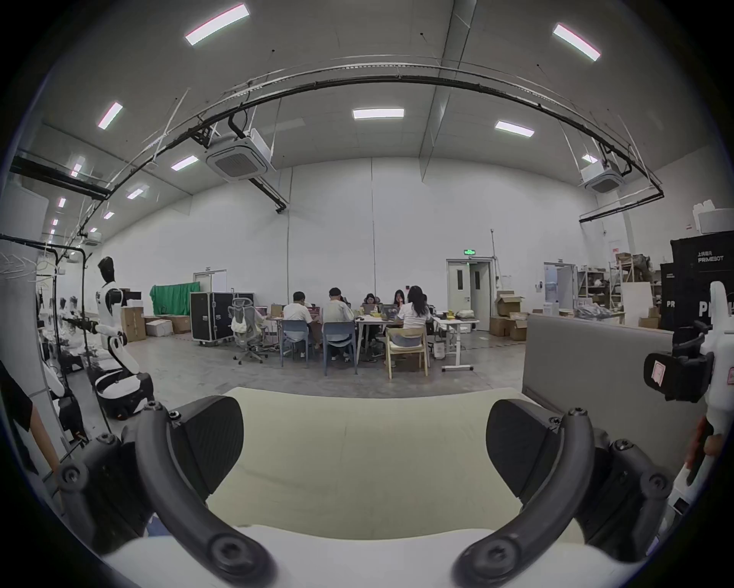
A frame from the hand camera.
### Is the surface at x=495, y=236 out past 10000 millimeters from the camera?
No.

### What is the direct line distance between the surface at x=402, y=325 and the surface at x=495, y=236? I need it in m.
Somewhere around 4.993 meters.

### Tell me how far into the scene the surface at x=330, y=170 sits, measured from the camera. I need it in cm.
Maybe 613.0 centimeters.

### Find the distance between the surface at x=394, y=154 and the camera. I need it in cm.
588.9 centimeters, roughly.

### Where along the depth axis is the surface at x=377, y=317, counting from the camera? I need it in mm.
Approximately 3944 millimeters.

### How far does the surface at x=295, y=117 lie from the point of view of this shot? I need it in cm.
It's roughly 397.0 centimeters from the lens.

